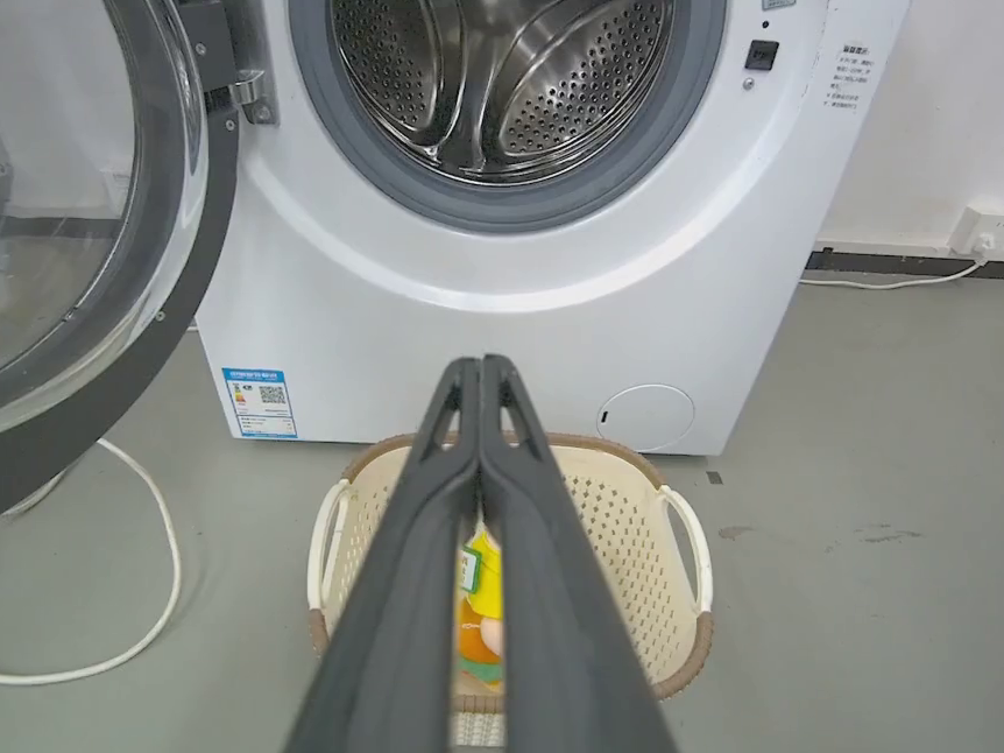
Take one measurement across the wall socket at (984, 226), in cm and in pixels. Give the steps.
Actual span ≈ 10.4 cm
Endpoints: (971, 254), (996, 204)
Span in pixels = √((996 - 971)² + (254 - 204)²) = 56 px
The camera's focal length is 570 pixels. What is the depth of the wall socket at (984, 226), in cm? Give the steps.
Depth = focal length × actual span / span in pixels = 570 × 10.4 / 56 = 105.9 cm
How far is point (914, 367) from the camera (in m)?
0.929
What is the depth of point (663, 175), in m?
0.515
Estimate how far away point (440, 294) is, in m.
0.581
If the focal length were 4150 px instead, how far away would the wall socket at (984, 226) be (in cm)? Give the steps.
Depth = focal length × actual span / span in pixels = 4150 × 10.4 / 56 = 770.7 cm
